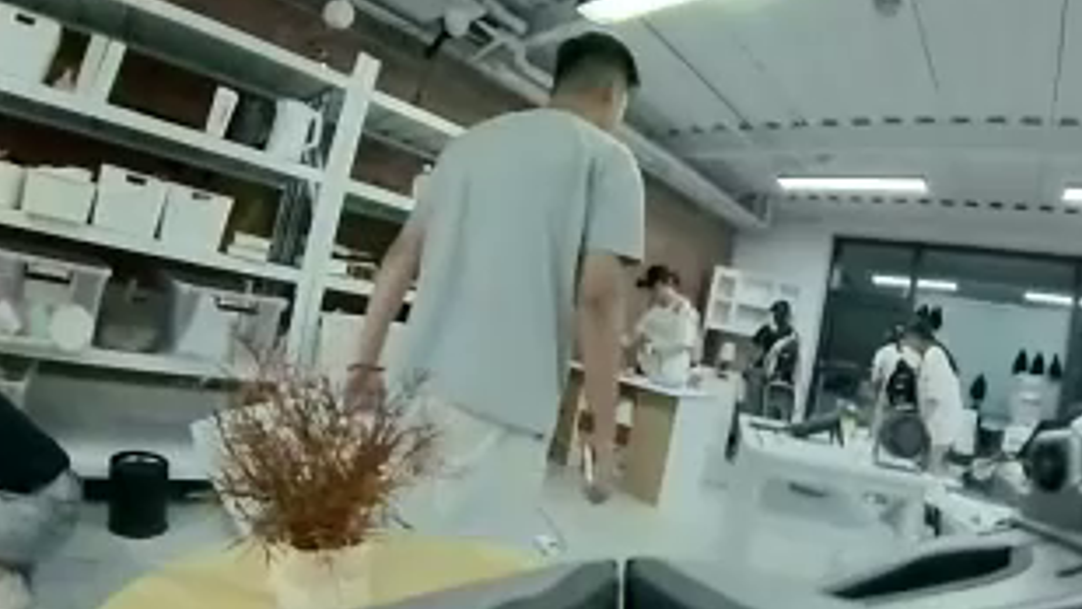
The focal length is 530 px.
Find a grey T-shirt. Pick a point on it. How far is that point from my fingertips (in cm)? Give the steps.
Where the fingertips would meet: at (653, 548), depth ≈ 11.0 cm
Grey T-shirt: at (530, 190), depth ≈ 91.8 cm
Forward = object depth − fingertip depth = 91.8 − 11.0 = 80.8 cm
Right of the fingertips ≈ -16.2 cm
Down from the fingertips ≈ -25.9 cm
Straight-line distance = √(forward² + right² + down²) = √(80.8² + (-16.2)² + (-25.9)²) = 86.4 cm
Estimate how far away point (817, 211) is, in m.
5.298
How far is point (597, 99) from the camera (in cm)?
108.9
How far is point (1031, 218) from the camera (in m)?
4.256
